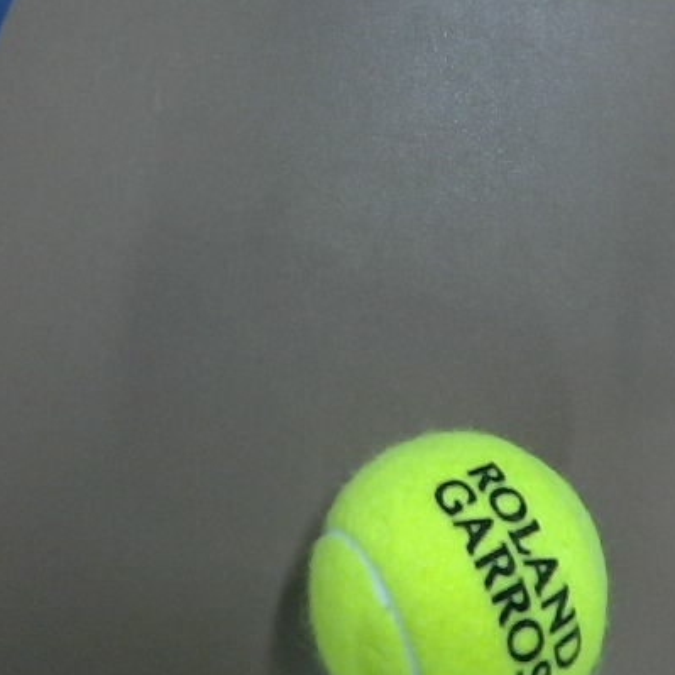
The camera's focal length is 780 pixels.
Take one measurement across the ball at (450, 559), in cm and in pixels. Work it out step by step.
Actual size ≈ 6.3 cm
Edge pixels: (312, 559), (603, 559)
Apparent size = 603 − 312 = 291 px
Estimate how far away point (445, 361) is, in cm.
21.7
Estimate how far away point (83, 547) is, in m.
0.198
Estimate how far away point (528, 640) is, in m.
0.150
